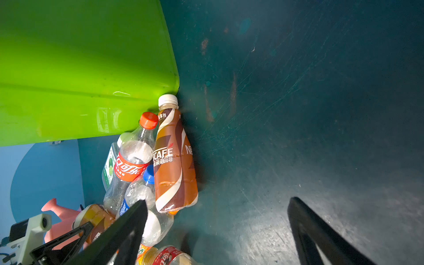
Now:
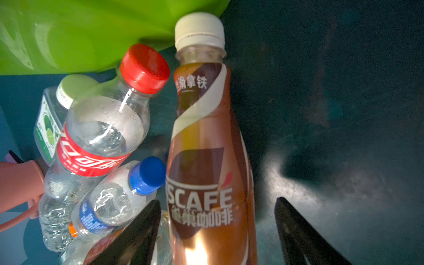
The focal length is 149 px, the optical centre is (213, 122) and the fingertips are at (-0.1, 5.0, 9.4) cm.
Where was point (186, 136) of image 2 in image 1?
[159, 134]
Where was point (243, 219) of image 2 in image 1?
[177, 160]
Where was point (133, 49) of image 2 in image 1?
[143, 113]
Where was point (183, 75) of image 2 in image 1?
[159, 115]
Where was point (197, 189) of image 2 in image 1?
[160, 149]
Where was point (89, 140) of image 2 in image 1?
[127, 155]
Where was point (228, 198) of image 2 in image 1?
[170, 151]
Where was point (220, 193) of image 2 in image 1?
[167, 150]
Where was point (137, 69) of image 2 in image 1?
[145, 120]
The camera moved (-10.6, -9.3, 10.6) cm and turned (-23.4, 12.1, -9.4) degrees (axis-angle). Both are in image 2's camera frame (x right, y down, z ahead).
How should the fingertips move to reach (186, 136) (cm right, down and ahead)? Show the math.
Same point in image 1: (159, 134)
Lens distortion: small
Without the rotation = (159, 134) rotated by (23.4, -12.1, 9.4) degrees = (118, 55)
Disparity in y = 55 - 136 = -81 px
Pixels from centre = 55 - 122 = -67 px
Depth = (focal length * move down - pixels from centre * move ahead) / disparity = (149 * (-9.3) - (-67) * 10.6) / (-81) = (-1385.7 - (-710.2)) / (-81) = -675.5 / (-81) = 8.3 cm
Right of the camera = (x - centre x) * depth / focal length = (186 - 213) * 8.3 / 149 = -1.5 cm
Down from the camera = (y - centre y) * depth / focal length = (136 - 122) * 8.3 / 149 = 0.8 cm
From the fingertips = (right, down, depth) - fingertips = (-1.5, 0.8, 8.3) - (-0.1, 5.0, 9.4) = (-1.4, -4.2, -1.1) cm
Is that point where the fingertips would close? no
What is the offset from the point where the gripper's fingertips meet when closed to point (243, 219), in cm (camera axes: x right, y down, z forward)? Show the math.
Same point in image 1: (177, 160)
Lens distortion: small
Without the rotation = (177, 160) rotated by (23.4, -12.1, 9.4) degrees = (141, 89)
Disparity in y = 89 - 219 = -130 px
Pixels from centre = 89 - 122 = -33 px
Depth = (focal length * move down - pixels from centre * move ahead) / disparity = (149 * (-9.3) - (-33) * 10.6) / (-130) = (-1385.7 - (-349.8)) / (-130) = -1035.9 / (-130) = 8.0 cm
Right of the camera ~ 1.6 cm
Down from the camera ~ 4.9 cm
From the fingertips = (right, down, depth) - fingertips = (1.6, 4.9, 8.0) - (-0.1, 5.0, 9.4) = (1.7, -0.1, -1.4) cm
Is that point where the fingertips would close? yes
